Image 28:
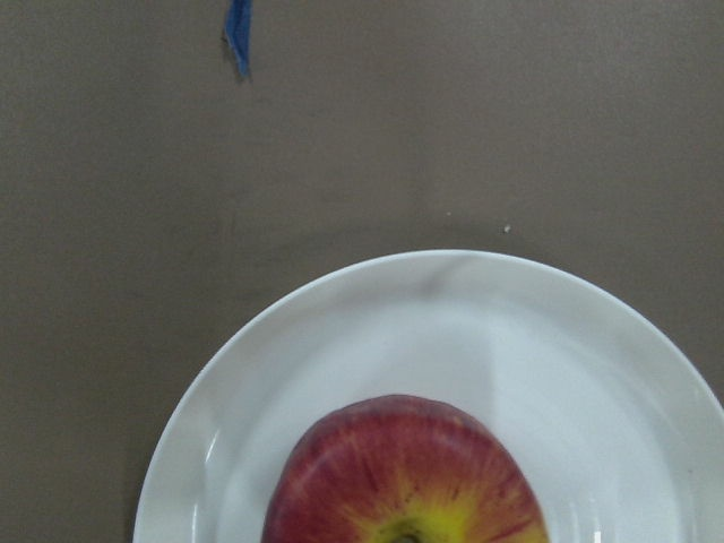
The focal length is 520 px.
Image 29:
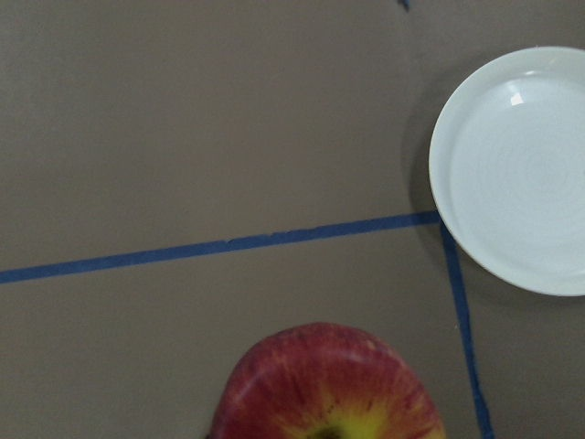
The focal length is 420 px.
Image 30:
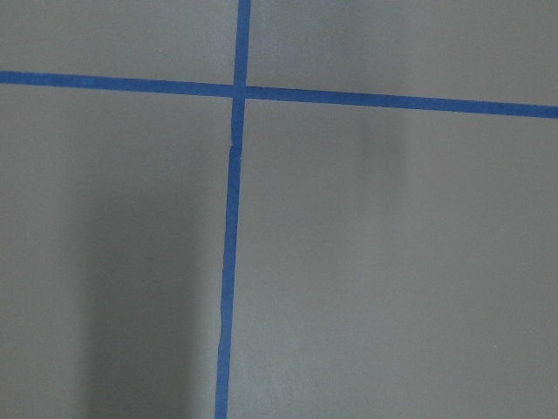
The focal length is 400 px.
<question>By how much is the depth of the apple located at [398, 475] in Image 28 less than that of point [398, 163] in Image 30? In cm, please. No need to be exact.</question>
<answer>21</answer>
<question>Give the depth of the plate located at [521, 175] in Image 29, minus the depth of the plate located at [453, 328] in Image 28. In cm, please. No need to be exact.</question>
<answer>15</answer>
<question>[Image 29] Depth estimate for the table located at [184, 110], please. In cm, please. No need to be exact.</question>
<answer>34</answer>
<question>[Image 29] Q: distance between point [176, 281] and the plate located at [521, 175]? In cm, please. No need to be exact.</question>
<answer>28</answer>
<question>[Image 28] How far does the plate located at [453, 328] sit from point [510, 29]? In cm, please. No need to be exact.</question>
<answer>10</answer>
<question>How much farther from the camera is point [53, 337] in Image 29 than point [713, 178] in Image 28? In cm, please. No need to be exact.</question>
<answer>15</answer>
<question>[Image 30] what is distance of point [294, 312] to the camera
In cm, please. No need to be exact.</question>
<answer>34</answer>
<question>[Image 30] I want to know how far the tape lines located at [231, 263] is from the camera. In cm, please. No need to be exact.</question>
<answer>33</answer>
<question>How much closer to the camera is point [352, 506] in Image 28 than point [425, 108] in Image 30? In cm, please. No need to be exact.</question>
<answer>22</answer>
